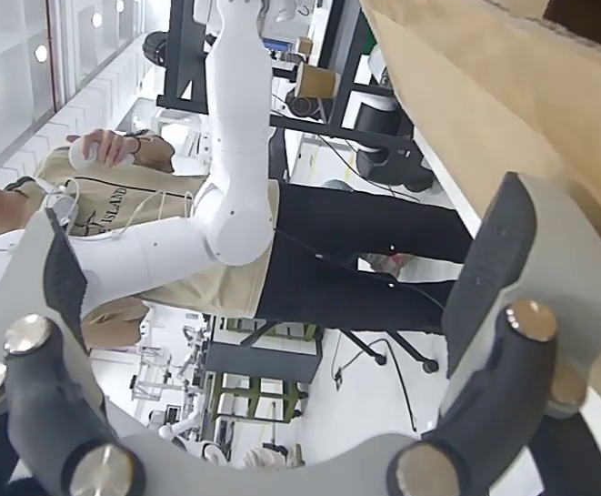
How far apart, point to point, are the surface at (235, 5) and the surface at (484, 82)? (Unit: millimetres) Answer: 442 mm
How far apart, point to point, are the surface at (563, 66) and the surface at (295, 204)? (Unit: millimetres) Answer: 922 mm
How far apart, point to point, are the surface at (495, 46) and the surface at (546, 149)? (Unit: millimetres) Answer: 28 mm
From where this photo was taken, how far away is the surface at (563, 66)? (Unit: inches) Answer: 3.2 in
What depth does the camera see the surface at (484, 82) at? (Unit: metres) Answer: 0.112 m
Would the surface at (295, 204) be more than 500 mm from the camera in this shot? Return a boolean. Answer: true
